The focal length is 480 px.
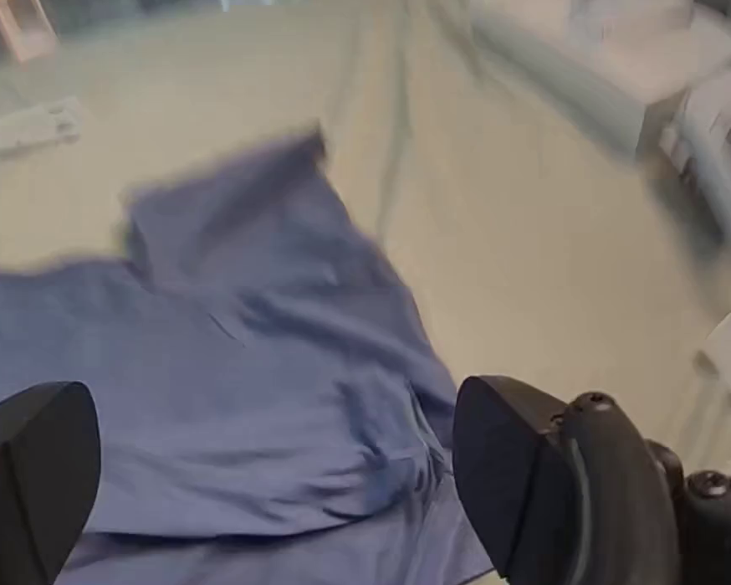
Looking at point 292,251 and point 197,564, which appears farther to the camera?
point 292,251

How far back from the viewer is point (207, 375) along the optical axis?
0.981ft

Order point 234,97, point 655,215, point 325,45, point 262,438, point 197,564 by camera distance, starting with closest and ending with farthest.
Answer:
point 197,564 < point 262,438 < point 655,215 < point 234,97 < point 325,45

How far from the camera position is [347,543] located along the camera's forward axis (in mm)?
237

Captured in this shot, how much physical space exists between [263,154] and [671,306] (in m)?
0.35

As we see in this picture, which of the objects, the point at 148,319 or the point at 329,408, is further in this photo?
the point at 148,319

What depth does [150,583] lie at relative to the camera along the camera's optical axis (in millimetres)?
214

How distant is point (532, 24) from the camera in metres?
0.44

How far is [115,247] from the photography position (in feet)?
1.25

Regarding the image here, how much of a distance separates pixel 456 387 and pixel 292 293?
12.7 cm

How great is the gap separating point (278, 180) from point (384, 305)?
6.07 inches

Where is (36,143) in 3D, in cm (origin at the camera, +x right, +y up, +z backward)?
(-43.6, 18.3, -50.6)

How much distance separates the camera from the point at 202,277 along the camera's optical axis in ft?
1.13

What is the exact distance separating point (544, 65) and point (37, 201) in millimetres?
567

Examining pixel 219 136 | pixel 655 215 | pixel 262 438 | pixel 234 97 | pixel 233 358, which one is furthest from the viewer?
pixel 234 97

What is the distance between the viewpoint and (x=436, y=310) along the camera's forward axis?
323 millimetres

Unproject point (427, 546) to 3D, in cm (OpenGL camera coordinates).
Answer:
(3.7, -13.3, -23.3)

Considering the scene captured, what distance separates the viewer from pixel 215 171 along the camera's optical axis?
0.40 meters

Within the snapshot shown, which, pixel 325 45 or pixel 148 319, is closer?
pixel 148 319

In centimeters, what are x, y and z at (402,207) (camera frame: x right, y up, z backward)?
(3.1, 6.8, -38.1)

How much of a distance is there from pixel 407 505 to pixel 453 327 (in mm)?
118

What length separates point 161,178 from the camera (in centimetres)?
43.3

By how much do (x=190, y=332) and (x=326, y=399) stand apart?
10.8 centimetres
